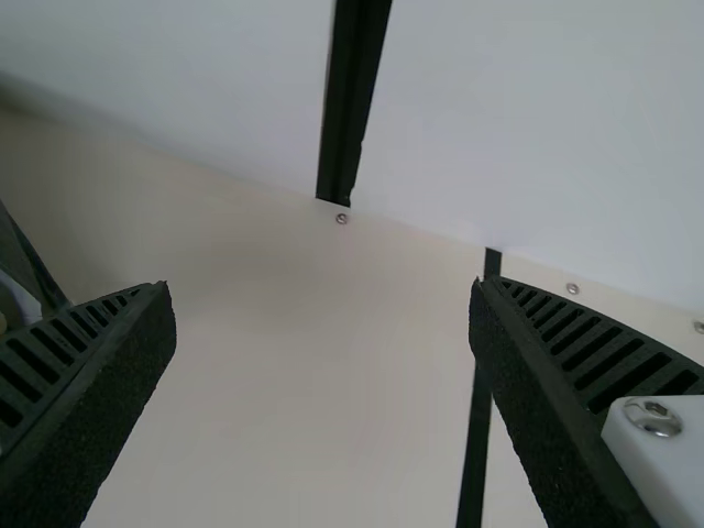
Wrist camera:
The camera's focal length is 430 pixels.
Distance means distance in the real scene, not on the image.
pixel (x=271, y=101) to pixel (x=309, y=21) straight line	0.09 meters
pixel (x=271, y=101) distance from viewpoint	0.39 meters
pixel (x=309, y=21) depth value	0.32 meters
